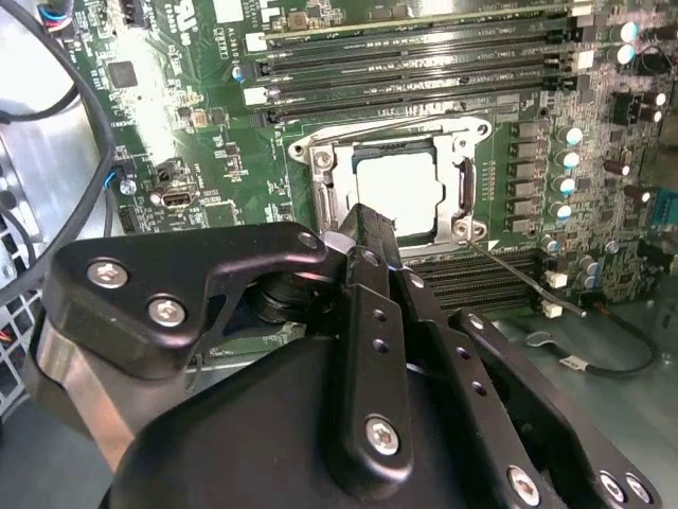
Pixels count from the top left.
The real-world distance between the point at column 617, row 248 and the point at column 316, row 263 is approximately 22.1 cm.
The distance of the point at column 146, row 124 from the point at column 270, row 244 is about 13.9 cm.
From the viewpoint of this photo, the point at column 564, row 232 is 24.1 cm away.
